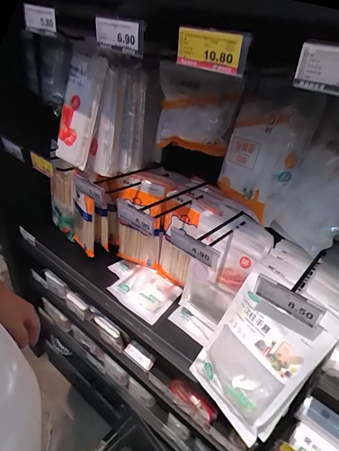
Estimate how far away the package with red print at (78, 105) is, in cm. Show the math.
Edges: (94, 54), (71, 165)
True size: about 25.6 cm
Apparent size = sqrt((94 - 71)^2 + (165 - 54)^2) = 113 px
Focal length: about 310 px
Depth = focal length * true size / apparent size = 310 * 25.6 / 113 = 70.2 cm
